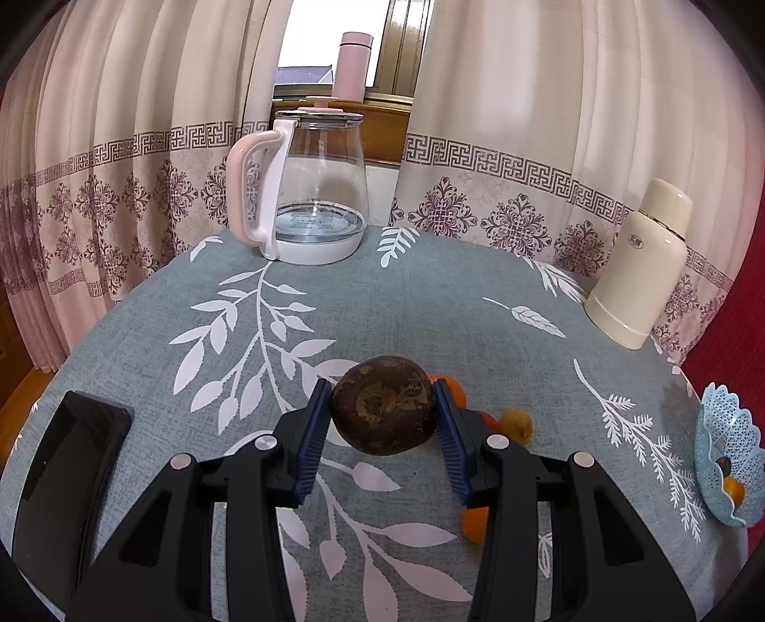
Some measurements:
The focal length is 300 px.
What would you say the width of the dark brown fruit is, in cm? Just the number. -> 4.0
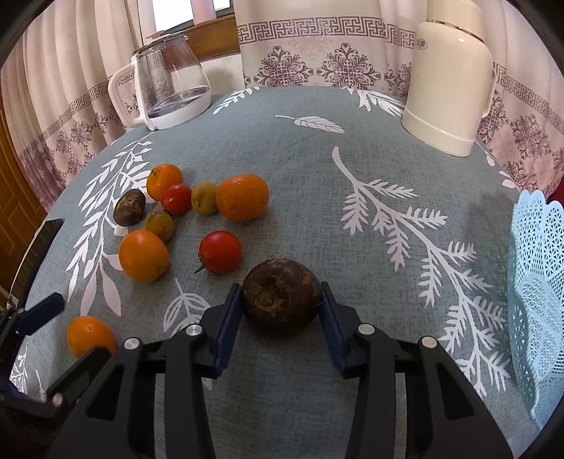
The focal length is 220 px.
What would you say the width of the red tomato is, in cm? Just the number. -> 2.9
